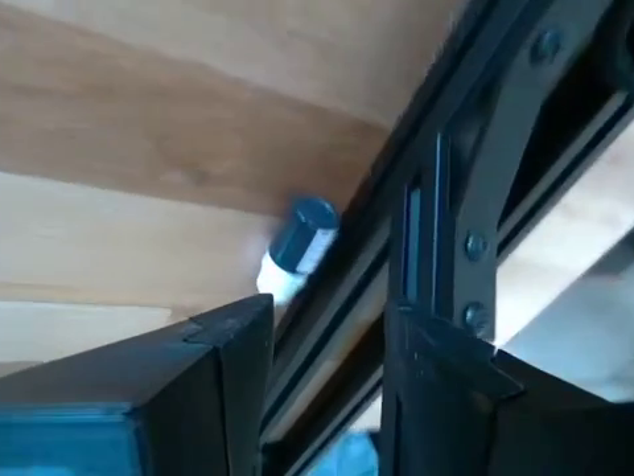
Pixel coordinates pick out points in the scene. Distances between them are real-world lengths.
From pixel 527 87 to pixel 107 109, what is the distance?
0.12m

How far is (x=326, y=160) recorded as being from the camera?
15.7cm

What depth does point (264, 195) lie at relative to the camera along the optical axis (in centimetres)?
15.8

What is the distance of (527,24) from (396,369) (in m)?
0.10

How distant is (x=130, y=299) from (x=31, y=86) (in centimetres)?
9.2

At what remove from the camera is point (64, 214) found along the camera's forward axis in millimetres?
137

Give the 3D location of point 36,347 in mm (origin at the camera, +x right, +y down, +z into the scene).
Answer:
(-119, 46, 174)

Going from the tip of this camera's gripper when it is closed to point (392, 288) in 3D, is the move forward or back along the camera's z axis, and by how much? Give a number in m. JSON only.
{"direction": "forward", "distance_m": 0.032}

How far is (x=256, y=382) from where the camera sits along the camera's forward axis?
0.08 metres

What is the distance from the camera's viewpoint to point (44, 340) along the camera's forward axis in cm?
17.3

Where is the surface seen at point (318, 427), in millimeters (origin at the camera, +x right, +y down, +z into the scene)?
(1, 117, 262)

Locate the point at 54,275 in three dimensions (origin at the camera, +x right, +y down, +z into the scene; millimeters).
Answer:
(-97, 14, 152)

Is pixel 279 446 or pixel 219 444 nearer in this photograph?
pixel 219 444

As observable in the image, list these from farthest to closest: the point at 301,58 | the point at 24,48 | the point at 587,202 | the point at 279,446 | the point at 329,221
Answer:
1. the point at 279,446
2. the point at 587,202
3. the point at 329,221
4. the point at 301,58
5. the point at 24,48

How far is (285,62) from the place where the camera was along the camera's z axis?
127mm

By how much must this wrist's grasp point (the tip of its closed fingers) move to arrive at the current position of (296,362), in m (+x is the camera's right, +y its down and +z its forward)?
(-0.015, 0.042, 0.098)

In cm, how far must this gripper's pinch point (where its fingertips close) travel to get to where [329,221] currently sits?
5.7

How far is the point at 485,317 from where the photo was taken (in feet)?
0.43

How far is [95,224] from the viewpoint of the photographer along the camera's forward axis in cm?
14.3

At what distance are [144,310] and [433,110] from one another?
139 millimetres

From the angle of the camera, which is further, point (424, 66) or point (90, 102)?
point (424, 66)

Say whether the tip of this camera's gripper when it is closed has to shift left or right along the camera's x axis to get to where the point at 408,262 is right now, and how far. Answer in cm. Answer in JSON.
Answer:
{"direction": "right", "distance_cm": 2.4}

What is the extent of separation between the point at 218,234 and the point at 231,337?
9.2cm

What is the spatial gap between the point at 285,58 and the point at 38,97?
2.73 inches

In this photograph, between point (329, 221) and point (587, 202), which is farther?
point (587, 202)

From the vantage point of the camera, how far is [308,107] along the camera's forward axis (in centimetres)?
14.0

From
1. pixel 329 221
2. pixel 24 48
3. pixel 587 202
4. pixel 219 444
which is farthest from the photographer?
pixel 587 202
